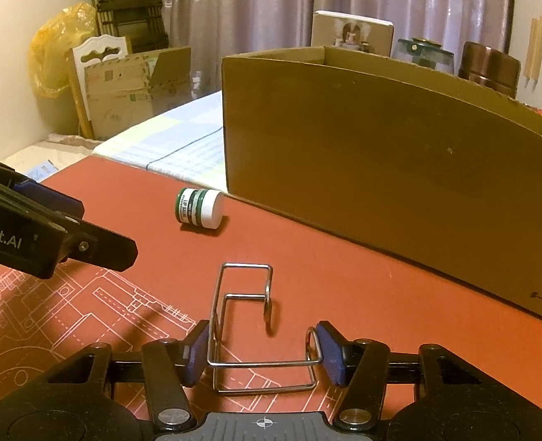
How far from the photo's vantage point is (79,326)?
0.524ft

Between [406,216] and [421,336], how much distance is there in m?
0.08

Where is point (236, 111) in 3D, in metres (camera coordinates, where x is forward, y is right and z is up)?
(0.231, -0.026, 0.086)

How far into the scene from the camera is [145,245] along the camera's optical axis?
227 mm

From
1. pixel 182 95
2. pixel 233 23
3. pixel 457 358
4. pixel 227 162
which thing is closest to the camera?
pixel 457 358

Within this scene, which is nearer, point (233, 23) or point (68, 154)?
point (68, 154)

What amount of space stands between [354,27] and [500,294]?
43.3cm

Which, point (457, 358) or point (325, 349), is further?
point (325, 349)

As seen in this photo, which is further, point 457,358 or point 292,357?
point 292,357

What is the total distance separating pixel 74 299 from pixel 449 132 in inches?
10.36

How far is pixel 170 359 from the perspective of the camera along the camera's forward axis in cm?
8.4

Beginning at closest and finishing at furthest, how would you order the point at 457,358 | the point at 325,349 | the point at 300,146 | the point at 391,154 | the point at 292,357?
the point at 457,358 → the point at 325,349 → the point at 292,357 → the point at 391,154 → the point at 300,146

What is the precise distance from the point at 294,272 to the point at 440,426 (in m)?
0.17

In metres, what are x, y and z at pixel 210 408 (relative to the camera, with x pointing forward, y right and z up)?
(0.128, -0.029, -0.091)

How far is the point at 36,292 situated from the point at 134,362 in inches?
6.56

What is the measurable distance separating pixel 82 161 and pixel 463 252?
17.40 inches

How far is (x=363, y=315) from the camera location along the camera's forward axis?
0.18 meters

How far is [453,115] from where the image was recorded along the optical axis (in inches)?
5.92

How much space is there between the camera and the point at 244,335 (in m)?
0.17

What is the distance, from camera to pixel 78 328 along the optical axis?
15.8 centimetres

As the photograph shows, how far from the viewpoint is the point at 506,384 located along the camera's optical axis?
0.430 feet

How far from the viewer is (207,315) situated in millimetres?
176

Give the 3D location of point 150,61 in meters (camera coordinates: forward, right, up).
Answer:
(0.925, -0.413, 0.569)
